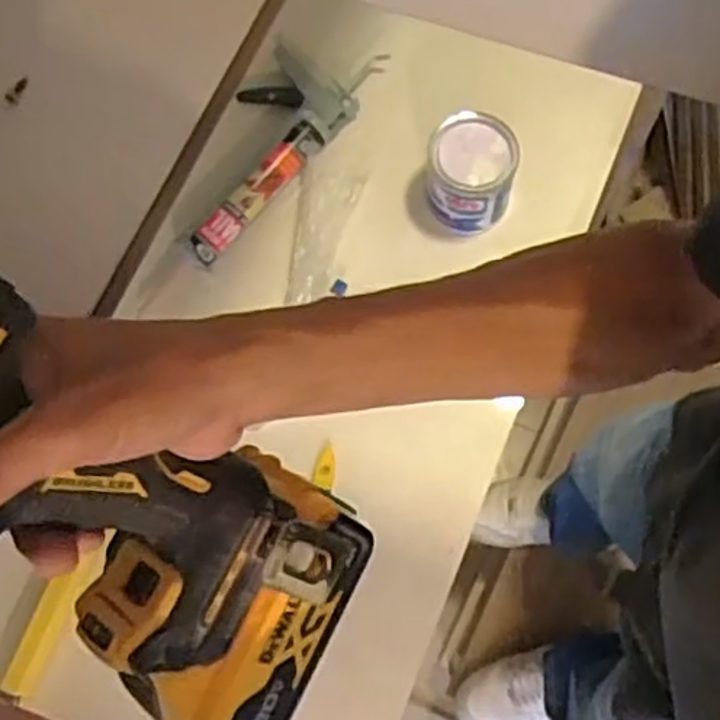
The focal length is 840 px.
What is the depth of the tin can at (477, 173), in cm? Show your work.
Edge pixels: (471, 110), (471, 236)
Actual size ≈ 15.1 cm
Size in pixels = 236 − 110 = 126 px
Distance = focal length × actual size / size in pixels = 840 × 15.1 / 126 = 100.7 cm
